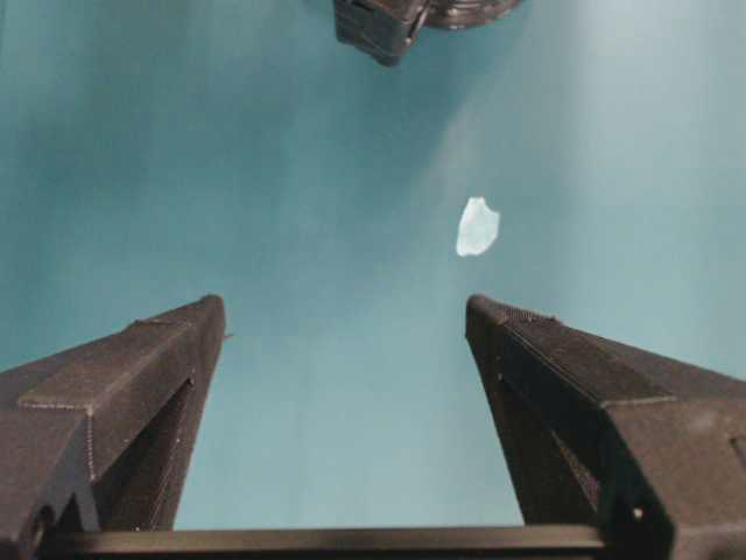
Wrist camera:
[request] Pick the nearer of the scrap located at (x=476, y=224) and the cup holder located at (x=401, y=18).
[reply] I'd say the cup holder.
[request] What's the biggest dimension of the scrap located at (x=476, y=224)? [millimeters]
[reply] About 19 millimetres.
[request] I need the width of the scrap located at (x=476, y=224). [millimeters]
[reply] Around 12 millimetres across.
